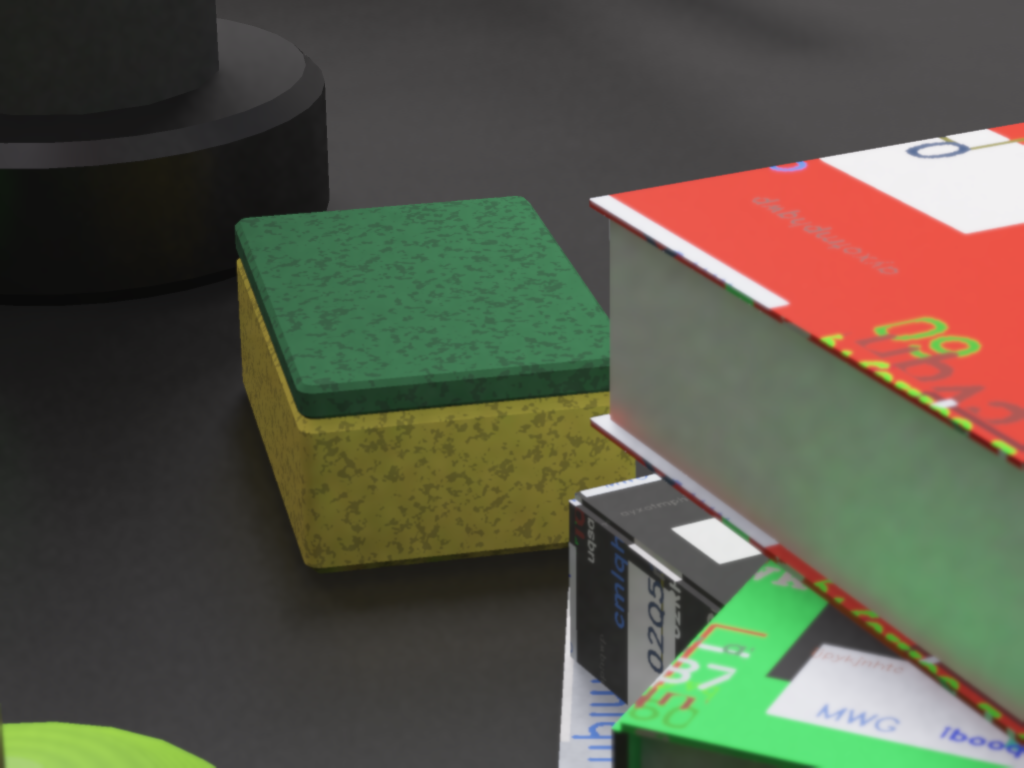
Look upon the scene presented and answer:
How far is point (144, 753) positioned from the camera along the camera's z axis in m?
0.293

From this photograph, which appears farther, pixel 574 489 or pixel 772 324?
pixel 574 489

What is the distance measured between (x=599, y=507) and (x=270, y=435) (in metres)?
0.111

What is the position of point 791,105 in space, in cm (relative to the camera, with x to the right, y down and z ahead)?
(6.9, -6.9, 72.2)

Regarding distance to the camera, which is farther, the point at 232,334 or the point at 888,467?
the point at 232,334

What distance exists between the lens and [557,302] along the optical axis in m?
0.501

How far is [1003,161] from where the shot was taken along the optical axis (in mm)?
367

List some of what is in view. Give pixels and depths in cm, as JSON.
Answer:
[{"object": "sponge", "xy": [424, 379], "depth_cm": 47.1}]

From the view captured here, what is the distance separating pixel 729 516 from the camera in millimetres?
339

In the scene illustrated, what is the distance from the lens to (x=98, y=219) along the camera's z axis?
1.933ft

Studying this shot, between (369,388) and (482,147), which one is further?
(482,147)

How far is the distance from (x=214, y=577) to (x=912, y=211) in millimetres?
172

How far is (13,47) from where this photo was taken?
598 mm

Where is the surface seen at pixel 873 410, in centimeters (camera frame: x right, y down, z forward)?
(3.8, 0.3, 30.8)

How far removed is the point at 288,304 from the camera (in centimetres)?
50.2

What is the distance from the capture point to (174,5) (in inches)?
23.96

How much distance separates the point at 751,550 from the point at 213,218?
0.738ft

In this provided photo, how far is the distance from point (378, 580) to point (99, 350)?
120 mm
